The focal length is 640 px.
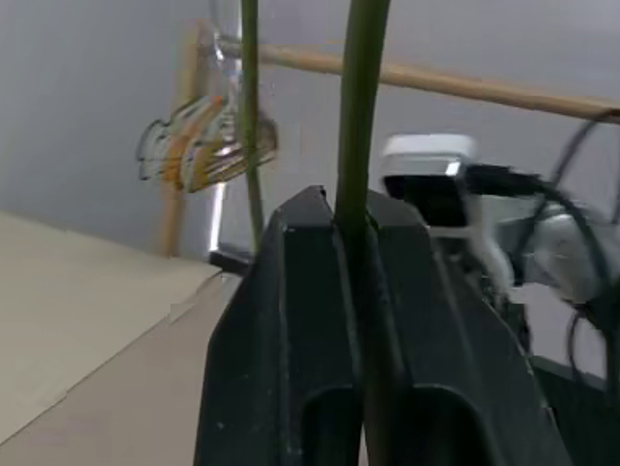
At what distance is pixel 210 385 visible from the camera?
0.216 ft

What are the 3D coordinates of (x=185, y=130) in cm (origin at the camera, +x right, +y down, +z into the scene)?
(-15.5, -12.8, 78.6)

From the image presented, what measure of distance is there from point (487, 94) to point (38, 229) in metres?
0.633

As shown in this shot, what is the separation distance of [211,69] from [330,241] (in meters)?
0.828

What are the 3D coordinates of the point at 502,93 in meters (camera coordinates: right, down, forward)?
(0.214, -0.157, 0.716)

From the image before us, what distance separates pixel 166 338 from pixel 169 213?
10.23 inches

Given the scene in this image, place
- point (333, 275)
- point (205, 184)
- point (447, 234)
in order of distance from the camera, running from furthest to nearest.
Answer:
1. point (205, 184)
2. point (447, 234)
3. point (333, 275)

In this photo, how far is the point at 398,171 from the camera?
1.103 ft

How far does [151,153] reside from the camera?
0.757 metres

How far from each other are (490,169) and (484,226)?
0.101ft

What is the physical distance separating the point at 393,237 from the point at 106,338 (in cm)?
60.8

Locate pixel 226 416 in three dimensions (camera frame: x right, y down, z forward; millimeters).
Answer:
(-8, 18, 63)

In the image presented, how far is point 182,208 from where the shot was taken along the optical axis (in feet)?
2.908

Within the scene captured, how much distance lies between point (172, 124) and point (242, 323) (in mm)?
750

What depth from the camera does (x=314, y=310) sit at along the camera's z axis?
0.067m

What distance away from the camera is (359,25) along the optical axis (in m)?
0.068

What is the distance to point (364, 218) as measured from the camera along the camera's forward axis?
81 millimetres

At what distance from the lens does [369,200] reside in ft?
0.280

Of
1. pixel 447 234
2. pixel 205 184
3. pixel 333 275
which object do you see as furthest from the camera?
pixel 205 184

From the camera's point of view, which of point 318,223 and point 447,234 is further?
point 447,234

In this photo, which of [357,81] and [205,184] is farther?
[205,184]

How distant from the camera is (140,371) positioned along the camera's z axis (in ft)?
1.945
